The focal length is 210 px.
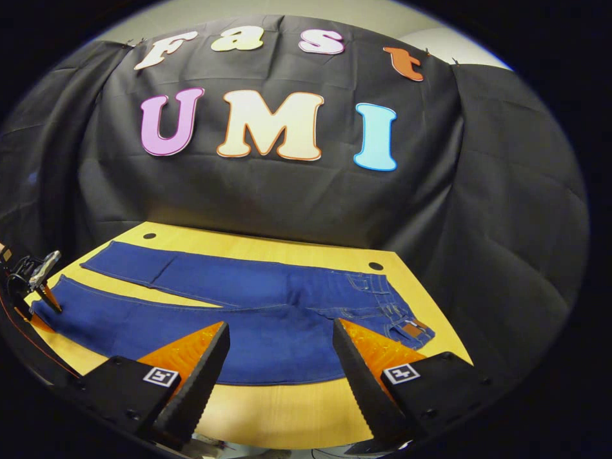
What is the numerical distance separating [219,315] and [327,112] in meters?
0.777

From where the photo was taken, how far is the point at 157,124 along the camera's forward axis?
20.83 inches

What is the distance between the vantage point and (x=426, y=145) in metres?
0.709

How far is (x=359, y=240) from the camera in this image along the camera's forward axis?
2.734 feet

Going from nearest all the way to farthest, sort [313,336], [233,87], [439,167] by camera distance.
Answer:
[313,336] → [233,87] → [439,167]

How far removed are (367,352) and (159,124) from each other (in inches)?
34.95

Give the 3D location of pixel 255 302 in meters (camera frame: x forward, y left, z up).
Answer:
(0.432, 0.110, -0.187)

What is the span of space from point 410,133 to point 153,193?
3.507 ft

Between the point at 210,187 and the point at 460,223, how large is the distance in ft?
3.432

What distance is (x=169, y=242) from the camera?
623 millimetres

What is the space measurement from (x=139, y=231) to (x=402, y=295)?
3.236 feet

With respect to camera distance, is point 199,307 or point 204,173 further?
point 204,173

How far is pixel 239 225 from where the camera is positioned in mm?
767

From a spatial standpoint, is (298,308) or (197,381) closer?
(197,381)

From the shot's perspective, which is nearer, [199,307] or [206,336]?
[206,336]

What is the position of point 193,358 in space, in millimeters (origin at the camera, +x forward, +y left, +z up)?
(80, 59, -80)

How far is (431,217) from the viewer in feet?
2.667

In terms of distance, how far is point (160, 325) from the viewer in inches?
11.30

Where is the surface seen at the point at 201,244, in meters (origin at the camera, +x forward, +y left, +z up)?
(0.664, 0.365, -0.057)

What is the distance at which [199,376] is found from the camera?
67 mm

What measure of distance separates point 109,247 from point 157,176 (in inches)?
13.99

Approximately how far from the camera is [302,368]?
0.278 metres

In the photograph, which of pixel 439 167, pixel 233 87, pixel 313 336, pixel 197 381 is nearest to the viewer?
pixel 197 381
